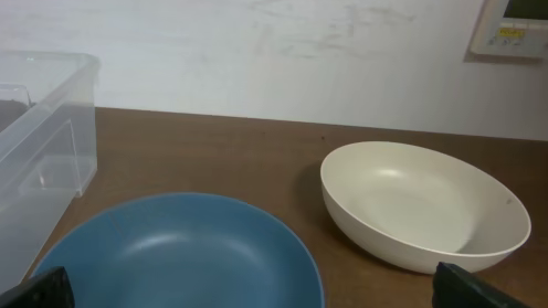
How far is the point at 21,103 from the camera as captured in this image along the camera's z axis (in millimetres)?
403

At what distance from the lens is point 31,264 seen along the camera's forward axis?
0.297 meters

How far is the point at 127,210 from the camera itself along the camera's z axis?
314 millimetres

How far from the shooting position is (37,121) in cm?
26.5

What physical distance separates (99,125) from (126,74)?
9.8cm

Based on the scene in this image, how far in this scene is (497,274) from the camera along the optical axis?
0.360 meters

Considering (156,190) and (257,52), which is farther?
(257,52)

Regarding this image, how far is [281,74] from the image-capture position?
1.940 ft

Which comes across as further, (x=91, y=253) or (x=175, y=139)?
(x=175, y=139)

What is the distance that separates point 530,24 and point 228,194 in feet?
1.647

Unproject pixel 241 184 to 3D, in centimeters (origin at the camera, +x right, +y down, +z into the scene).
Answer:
(-4.2, 3.9, 44.8)

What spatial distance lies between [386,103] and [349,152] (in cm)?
21.5

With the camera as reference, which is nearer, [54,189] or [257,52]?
[54,189]

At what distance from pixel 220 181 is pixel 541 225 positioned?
0.380 metres

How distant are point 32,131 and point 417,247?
320 mm

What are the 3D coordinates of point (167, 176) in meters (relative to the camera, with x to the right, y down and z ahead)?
(-0.137, 0.028, 0.449)

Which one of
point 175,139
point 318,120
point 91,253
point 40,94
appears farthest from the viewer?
point 318,120

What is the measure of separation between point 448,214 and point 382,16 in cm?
30.3

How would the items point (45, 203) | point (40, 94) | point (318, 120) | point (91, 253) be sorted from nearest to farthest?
point (91, 253) < point (45, 203) < point (40, 94) < point (318, 120)

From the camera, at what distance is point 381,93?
24.04 inches

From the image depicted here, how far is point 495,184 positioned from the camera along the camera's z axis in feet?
1.317

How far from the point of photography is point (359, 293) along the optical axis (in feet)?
1.049

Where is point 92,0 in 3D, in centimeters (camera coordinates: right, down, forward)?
(-27.9, -23.6, 52.6)
